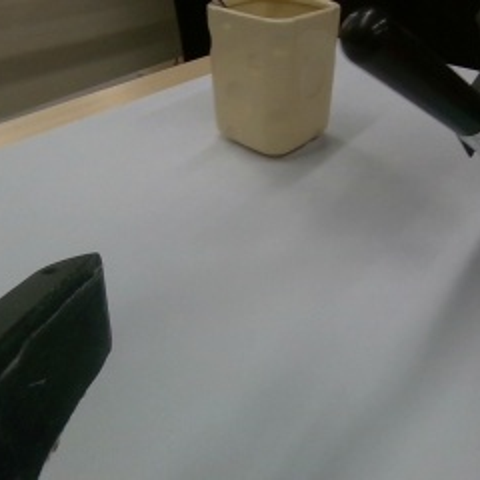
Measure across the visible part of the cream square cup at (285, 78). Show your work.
Real size: about 9.7 cm
Edges: (213, 78), (333, 78)
Size in pixels = 333 - 213 = 120 px
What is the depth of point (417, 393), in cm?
20.2
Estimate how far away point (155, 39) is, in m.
1.678
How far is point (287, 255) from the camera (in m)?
0.273
